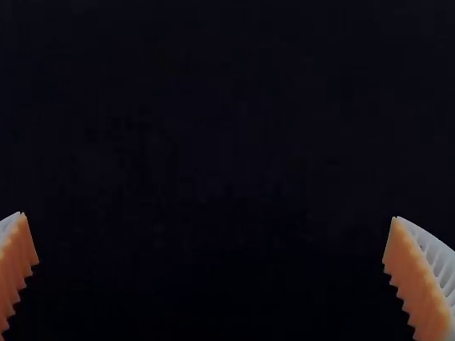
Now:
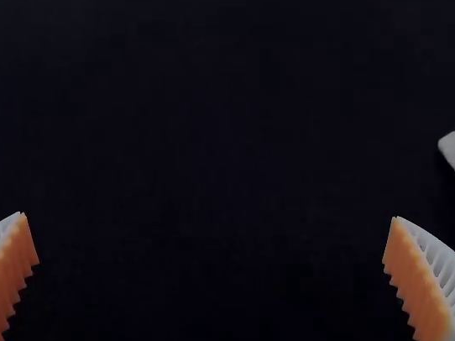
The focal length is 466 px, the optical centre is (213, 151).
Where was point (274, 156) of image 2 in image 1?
[345, 140]
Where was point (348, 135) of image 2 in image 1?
[414, 126]
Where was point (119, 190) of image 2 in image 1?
[184, 163]
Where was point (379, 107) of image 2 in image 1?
[441, 99]
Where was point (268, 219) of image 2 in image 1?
[339, 206]
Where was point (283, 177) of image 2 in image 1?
[354, 163]
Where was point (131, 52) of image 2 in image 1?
[193, 14]
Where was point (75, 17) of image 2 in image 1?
out of view
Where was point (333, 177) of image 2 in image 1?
[401, 168]
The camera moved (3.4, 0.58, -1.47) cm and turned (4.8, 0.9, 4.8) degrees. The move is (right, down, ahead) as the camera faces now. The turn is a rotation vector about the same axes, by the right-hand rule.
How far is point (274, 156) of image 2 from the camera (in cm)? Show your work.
Match in image 1: (345, 140)
Lens distortion: too large to triangulate
Estimated depth ≈ 26.2 cm
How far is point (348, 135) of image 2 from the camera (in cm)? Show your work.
Match in image 1: (414, 126)
Lens distortion: too large to triangulate
Estimated depth ≈ 27.3 cm
